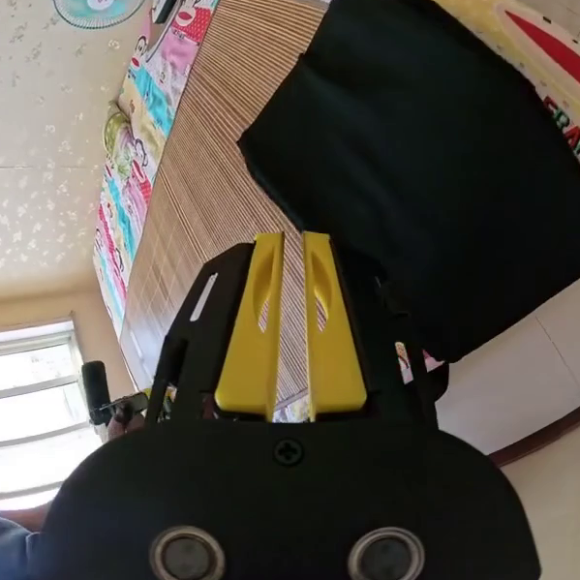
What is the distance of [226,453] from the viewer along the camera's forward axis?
0.161 ft

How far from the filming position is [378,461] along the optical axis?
4.8cm

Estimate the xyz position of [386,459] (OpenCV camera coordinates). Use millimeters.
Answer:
(19, 35, 48)

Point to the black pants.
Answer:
(424, 175)

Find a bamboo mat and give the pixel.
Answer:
(210, 195)

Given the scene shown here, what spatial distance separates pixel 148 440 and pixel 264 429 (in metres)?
0.025

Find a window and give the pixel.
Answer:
[1, 412]

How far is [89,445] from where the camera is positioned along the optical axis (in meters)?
1.569

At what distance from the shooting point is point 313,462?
0.159ft

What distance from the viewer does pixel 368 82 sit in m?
0.180

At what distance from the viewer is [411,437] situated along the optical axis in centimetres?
5.0

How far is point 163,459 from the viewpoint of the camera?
47mm

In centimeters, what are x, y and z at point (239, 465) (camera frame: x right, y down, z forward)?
(-1.0, 3.5, 4.8)

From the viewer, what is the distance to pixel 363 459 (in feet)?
0.158

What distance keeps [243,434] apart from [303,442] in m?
0.012
